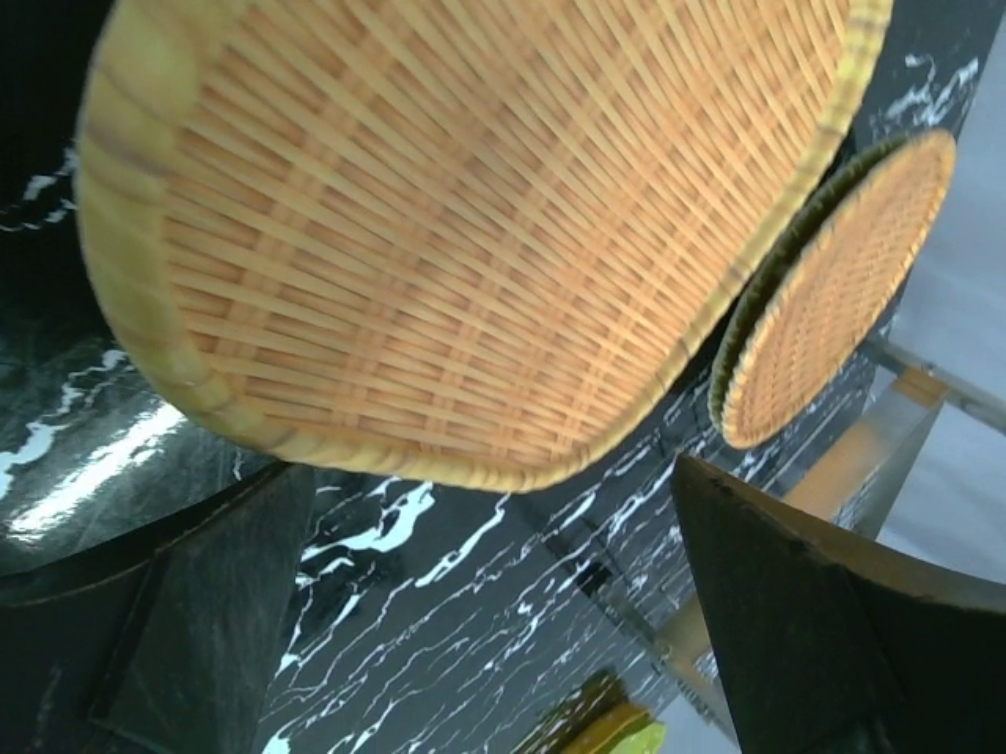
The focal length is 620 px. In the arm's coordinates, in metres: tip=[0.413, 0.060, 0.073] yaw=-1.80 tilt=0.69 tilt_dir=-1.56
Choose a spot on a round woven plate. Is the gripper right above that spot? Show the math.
Round woven plate: at (425, 239)
Where the gripper would land: (436, 402)
Offset right in the picture ≈ 0.005 m
Offset up in the picture ≈ 0.044 m
Picture right, in the arm's axes = (cos(yaw), sin(yaw)) = (cos(-1.80), sin(-1.80)) = (-0.227, -0.974)
Picture up, in the arm's axes = (-sin(yaw), cos(yaw)) = (0.974, -0.227)
Move = offset right · picture right + offset up · picture up = 0.005 · (-0.227, -0.974) + 0.044 · (0.974, -0.227) = (0.042, -0.015) m
Target = tip + move = (0.413, 0.060) + (0.042, -0.015) = (0.455, 0.045) m
Distance to move = √(0.042² + (-0.015)²) = 0.045 m
Lined up (within 0.02 m)? 0.045 ≥ 0.02, so no
